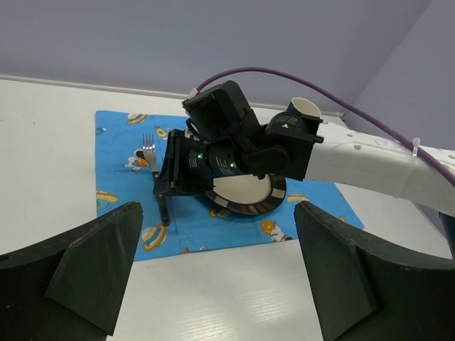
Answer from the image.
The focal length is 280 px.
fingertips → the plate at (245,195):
423 millimeters.
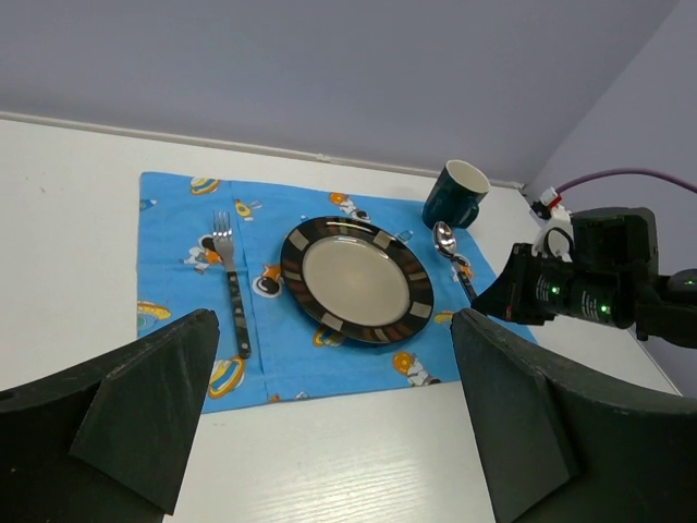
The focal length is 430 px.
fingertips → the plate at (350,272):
449 millimeters.
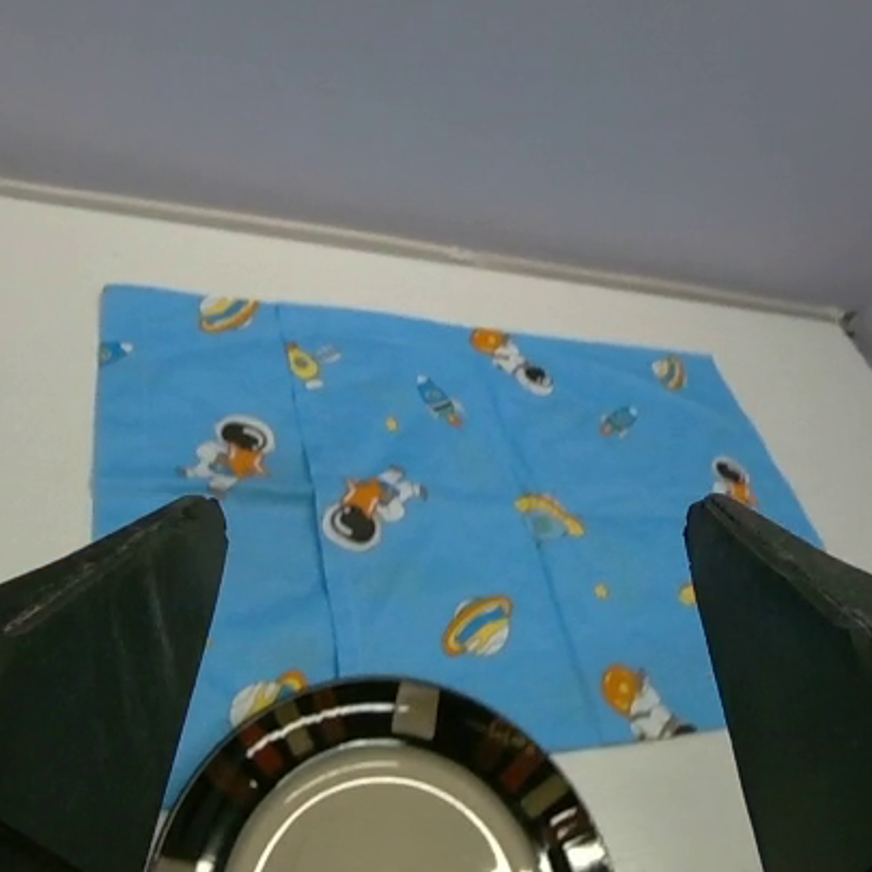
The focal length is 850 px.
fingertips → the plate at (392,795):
323 millimeters.
